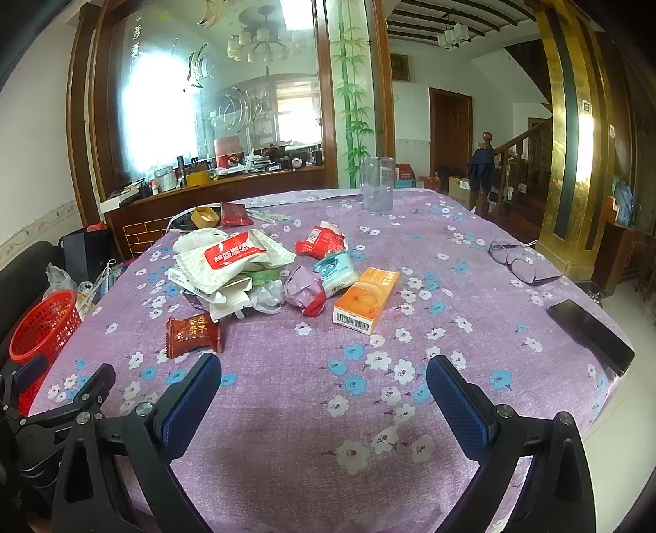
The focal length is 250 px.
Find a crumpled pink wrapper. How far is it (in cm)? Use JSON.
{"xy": [306, 289], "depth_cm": 28.1}
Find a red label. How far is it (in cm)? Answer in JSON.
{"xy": [233, 258], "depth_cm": 25.3}
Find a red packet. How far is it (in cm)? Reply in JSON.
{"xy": [320, 244], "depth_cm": 45.8}
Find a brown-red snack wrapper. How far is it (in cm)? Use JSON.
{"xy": [193, 331], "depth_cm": 24.1}
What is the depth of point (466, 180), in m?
2.92
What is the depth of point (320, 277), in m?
0.30
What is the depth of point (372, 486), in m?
0.12
